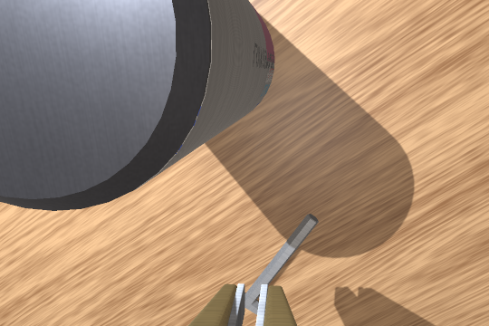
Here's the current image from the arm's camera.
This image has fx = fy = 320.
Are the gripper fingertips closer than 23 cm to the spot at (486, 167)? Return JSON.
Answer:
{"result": true}
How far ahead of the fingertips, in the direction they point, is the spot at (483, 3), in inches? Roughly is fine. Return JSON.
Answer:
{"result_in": 3}
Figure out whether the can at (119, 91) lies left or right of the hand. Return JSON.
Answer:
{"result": "left"}
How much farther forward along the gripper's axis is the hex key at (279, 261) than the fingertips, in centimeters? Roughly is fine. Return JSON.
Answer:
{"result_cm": 7}
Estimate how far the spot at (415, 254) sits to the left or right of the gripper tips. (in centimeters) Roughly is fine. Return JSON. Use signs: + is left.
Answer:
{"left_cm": -9}
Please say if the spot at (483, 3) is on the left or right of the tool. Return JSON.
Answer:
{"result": "right"}
